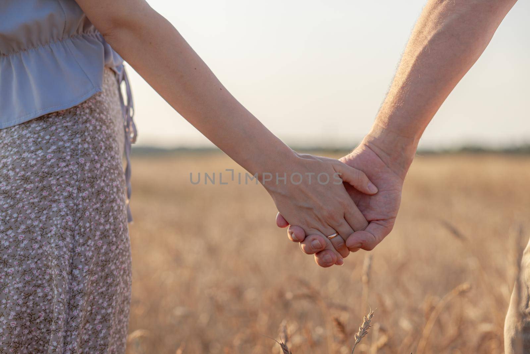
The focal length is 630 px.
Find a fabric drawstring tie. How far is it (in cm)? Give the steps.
Pixel: (127, 130)
Edge pixels: (122, 64), (131, 221)
Size in pixels = √((131 - 122)² + (221 - 64)²) = 157 px
Physical size ≈ 20.0 cm
Distance from the camera = focal length · physical size / size in pixels = 630 · 20.0 / 157 = 80.3 cm
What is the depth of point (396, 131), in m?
0.87
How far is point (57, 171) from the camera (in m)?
0.65
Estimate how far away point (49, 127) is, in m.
0.66
